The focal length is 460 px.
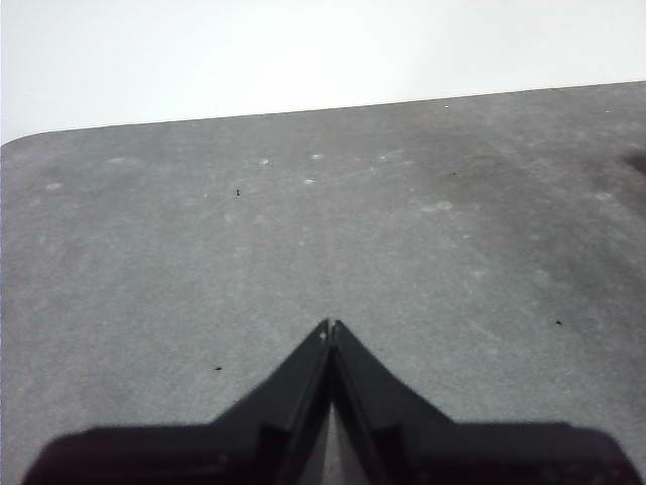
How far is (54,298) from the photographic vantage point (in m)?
0.34

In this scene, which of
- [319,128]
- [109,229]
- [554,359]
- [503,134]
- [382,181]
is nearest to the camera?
[554,359]

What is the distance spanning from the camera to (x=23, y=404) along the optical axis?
10.23 inches

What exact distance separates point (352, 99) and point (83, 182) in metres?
0.41

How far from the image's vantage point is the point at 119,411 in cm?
25.4

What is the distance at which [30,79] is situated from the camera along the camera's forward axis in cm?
65.8

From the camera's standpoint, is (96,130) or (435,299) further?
(96,130)

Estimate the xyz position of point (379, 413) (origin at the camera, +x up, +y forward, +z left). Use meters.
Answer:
(-0.030, 0.081, -0.009)

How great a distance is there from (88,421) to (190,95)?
1.842 ft

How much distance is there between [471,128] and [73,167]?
1.686 ft

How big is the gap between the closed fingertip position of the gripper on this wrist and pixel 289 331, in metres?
0.17

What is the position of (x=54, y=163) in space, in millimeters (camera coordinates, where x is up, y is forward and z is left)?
(101, 583, 350)

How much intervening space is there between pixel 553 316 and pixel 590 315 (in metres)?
0.02

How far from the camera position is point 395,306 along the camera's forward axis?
0.32 m

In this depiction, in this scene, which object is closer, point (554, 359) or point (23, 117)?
point (554, 359)

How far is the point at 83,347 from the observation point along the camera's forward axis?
0.30 meters

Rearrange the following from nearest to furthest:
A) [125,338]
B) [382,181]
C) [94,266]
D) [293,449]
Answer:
[293,449] < [125,338] < [94,266] < [382,181]

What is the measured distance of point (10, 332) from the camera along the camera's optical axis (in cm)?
31.1

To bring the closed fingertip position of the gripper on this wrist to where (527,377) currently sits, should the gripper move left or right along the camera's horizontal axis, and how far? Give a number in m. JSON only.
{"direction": "right", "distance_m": 0.111}

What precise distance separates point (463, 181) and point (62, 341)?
38.7 cm

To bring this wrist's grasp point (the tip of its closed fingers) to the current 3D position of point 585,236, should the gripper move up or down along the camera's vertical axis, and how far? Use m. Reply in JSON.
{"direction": "up", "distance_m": 0.032}

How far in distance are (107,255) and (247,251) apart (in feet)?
0.39

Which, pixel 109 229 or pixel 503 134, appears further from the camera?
pixel 503 134

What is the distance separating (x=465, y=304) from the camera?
31.4 centimetres

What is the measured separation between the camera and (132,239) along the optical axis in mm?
410

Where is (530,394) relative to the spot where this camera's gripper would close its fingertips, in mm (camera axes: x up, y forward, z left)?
(-55, 117, -108)

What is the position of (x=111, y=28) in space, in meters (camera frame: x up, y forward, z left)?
(0.299, 0.642, 0.305)
